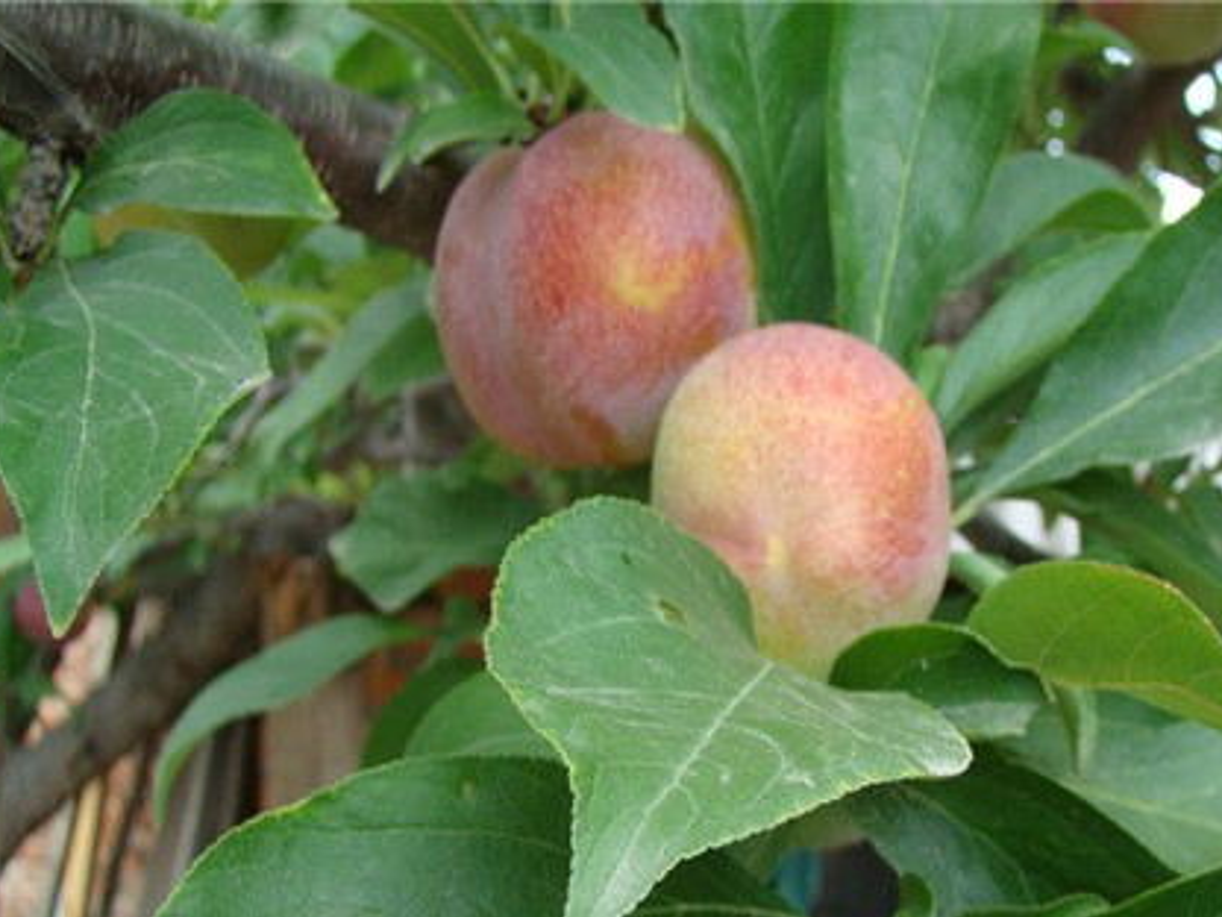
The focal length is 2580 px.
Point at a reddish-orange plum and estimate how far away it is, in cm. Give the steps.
Location: (809, 486)
Opposite edges: (738, 336), (879, 627)
Apparent size = sqrt((879 - 738)**2 + (627 - 336)**2) = 323 px
Physical size ~ 4.9 cm
Depth = focal length * physical size / apparent size = 2580 * 4.9 / 323 = 39.1 cm
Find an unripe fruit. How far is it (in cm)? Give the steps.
Location: (588, 286)
Opposite edges: (509, 445), (665, 133)
Apparent size = sqrt((665 - 509)**2 + (445 - 133)**2) = 349 px
Physical size ~ 5.8 cm
Depth = focal length * physical size / apparent size = 2580 * 5.8 / 349 = 42.9 cm
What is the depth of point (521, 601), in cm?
32.1
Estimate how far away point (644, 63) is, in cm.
41.3
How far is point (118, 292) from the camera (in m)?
0.362
